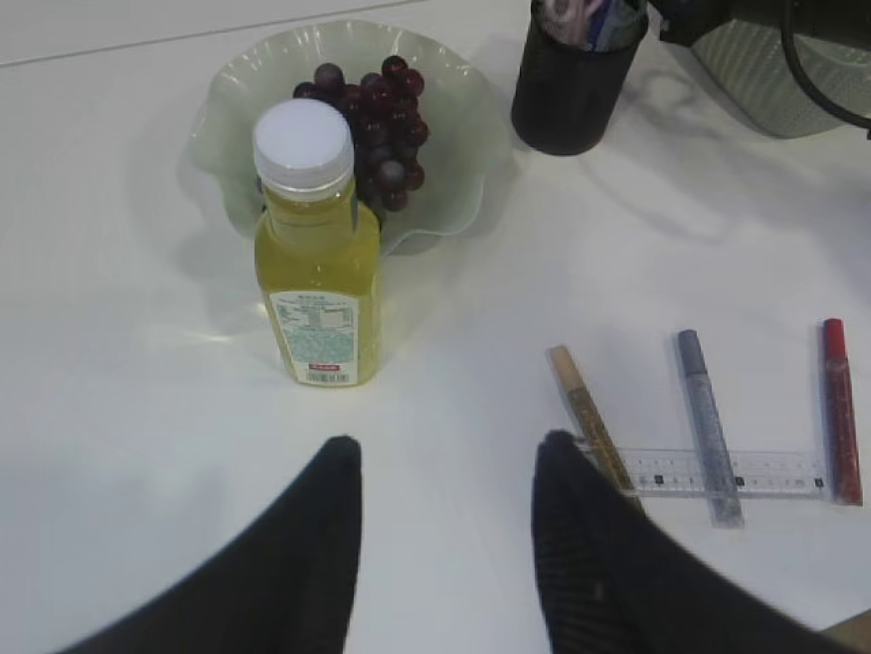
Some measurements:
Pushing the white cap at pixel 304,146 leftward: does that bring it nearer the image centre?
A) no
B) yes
A
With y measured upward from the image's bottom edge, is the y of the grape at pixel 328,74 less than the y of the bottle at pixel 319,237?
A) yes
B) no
B
